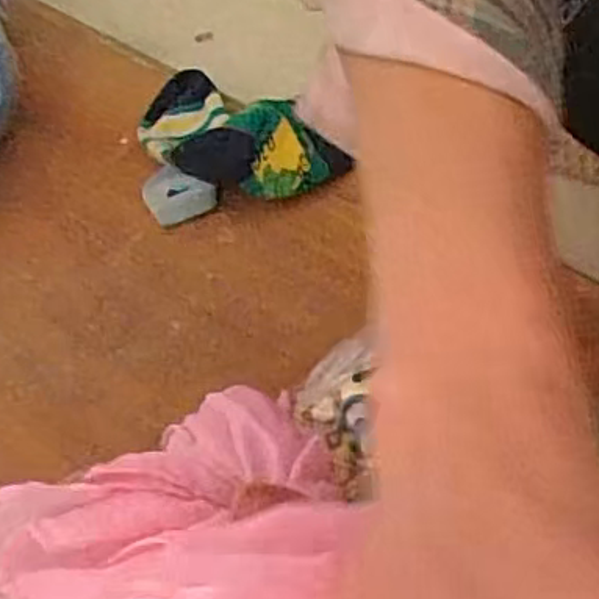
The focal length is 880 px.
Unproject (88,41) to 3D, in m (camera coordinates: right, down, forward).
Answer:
(-0.161, -0.198, 0.677)

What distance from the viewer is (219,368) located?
56.6 cm

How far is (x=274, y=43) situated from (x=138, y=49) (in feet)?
0.36

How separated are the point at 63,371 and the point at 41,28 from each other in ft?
0.88

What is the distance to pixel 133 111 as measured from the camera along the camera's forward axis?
0.66m

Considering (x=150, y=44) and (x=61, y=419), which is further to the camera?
(x=150, y=44)

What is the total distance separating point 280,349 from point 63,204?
0.622 ft

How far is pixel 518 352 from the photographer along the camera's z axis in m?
0.22

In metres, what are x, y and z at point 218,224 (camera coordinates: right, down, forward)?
(-0.055, -0.052, 0.608)

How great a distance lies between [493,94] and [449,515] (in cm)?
12.6

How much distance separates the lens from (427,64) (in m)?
0.26

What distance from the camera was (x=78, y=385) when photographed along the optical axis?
564 millimetres

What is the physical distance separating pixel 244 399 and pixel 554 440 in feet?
0.73

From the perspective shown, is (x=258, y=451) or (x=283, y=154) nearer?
(x=258, y=451)

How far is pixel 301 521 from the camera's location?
25.5 centimetres

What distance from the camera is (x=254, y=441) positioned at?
369mm

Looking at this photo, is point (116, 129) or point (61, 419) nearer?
point (61, 419)

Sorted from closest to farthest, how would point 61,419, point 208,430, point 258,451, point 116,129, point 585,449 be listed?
point 585,449 → point 258,451 → point 208,430 → point 61,419 → point 116,129

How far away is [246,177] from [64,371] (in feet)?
0.55

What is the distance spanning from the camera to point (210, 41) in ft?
2.38

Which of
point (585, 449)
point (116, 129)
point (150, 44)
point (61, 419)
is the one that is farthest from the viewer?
point (150, 44)

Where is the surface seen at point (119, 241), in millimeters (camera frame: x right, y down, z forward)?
(-122, -40, 612)

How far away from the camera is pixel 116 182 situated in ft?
2.07
